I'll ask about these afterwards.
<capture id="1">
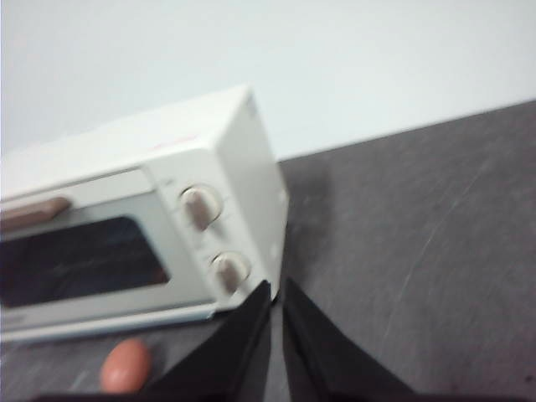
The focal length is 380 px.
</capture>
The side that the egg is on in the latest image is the left.
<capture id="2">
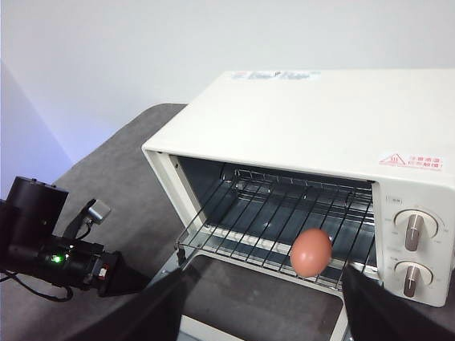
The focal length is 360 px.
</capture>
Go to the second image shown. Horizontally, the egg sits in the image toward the right.
